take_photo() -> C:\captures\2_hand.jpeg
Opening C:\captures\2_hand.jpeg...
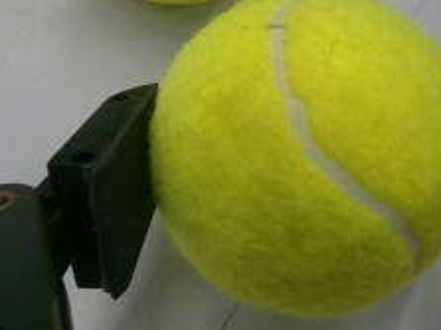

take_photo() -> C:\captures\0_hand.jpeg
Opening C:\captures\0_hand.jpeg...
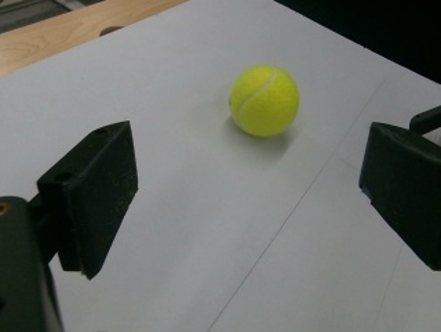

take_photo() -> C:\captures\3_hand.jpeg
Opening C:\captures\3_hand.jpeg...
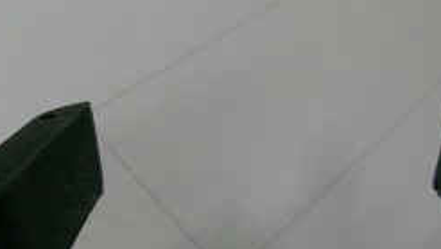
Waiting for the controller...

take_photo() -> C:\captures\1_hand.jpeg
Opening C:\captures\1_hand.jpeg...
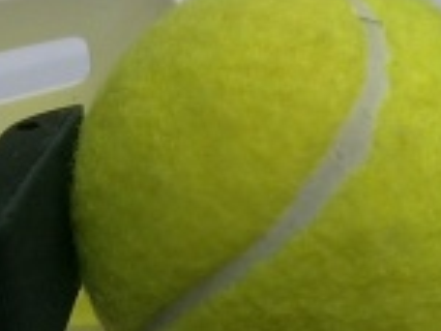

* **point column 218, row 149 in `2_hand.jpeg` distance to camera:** 76 millimetres
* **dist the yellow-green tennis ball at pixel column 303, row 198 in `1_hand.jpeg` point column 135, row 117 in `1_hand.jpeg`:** 26 millimetres
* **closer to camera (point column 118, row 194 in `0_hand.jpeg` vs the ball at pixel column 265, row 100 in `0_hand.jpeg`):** point column 118, row 194 in `0_hand.jpeg`
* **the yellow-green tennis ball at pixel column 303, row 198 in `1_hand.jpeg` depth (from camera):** 72 millimetres
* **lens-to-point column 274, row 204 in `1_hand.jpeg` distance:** 73 millimetres
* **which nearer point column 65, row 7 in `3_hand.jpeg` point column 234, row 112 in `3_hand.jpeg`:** point column 234, row 112 in `3_hand.jpeg`
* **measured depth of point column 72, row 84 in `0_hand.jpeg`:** 313 millimetres
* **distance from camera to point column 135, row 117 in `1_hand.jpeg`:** 85 millimetres
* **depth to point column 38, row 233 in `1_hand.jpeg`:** 86 millimetres
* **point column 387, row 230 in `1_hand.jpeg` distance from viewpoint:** 72 millimetres
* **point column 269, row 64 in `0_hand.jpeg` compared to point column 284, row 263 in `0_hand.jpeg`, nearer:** point column 284, row 263 in `0_hand.jpeg`
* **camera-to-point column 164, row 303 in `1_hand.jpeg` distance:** 81 millimetres
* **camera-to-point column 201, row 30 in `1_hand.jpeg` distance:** 84 millimetres
